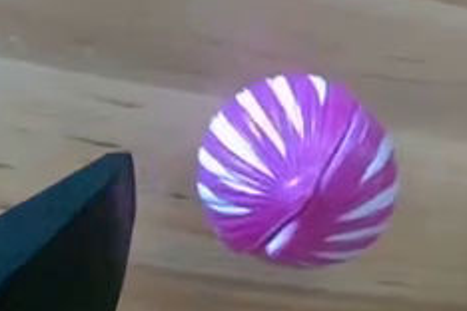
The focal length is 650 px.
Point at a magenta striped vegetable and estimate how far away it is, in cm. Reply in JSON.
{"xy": [296, 158], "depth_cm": 15.8}
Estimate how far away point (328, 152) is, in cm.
15.8
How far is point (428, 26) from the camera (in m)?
0.20
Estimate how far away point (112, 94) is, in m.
0.19
